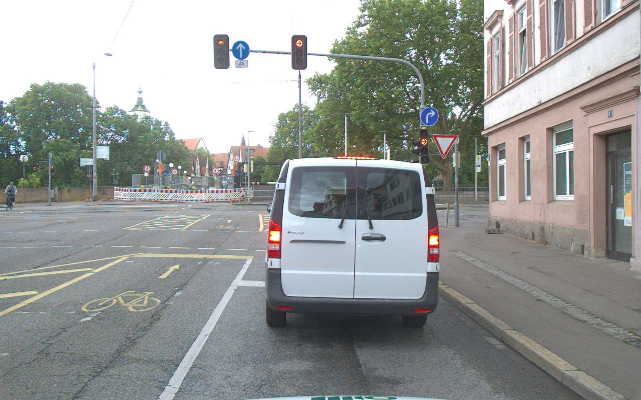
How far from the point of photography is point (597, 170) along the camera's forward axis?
37.5 ft

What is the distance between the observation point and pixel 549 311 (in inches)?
272

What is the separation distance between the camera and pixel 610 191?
11377 millimetres

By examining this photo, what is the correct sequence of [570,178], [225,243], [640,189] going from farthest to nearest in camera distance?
[225,243] > [570,178] > [640,189]

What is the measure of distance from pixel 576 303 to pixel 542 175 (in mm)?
7694

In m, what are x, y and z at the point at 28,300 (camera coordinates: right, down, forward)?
(-4.05, 1.35, 7.34)

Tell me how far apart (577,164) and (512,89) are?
501 cm

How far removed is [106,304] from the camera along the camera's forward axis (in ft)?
23.5

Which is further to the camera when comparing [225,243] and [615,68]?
[225,243]

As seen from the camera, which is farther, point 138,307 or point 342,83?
point 342,83

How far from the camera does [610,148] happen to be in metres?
11.4

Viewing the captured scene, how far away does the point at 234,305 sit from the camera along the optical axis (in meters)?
7.25

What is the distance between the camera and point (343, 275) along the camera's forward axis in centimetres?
541

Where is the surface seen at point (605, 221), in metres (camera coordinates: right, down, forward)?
(5.92, 0.51, 11.40)

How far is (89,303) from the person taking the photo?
7284 mm

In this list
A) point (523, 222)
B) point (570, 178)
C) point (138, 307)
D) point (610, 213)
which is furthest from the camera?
point (523, 222)

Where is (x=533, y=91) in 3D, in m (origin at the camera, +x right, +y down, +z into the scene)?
(5.78, -2.80, 15.01)

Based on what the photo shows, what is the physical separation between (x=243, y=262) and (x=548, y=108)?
8.67 metres

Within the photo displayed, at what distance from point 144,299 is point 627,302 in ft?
22.0

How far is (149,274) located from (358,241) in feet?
17.4

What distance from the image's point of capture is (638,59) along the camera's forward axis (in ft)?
31.4

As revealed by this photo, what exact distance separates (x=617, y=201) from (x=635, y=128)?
166 cm

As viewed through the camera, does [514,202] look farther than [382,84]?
No
